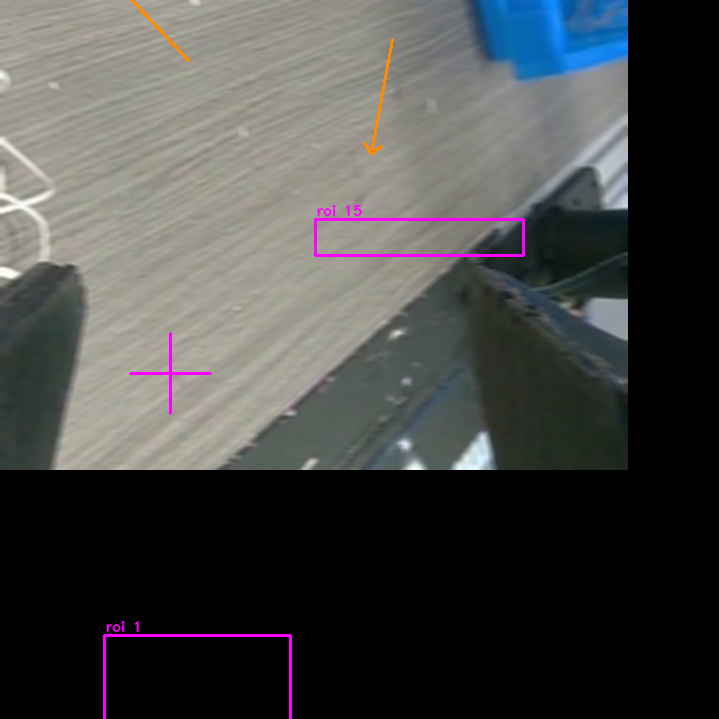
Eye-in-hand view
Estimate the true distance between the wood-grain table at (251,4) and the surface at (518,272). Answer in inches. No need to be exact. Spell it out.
Eleven inches.
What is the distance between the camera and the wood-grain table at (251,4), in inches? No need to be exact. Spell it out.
Fourteen inches.
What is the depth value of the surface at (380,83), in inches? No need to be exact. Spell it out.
Seventeen inches.
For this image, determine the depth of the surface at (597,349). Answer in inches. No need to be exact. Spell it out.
Four inches.
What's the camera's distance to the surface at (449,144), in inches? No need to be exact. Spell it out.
Nineteen inches.
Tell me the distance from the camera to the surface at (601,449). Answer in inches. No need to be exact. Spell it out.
Four inches.
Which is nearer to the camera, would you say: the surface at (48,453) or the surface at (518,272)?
The surface at (48,453).
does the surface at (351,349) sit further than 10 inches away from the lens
Yep.
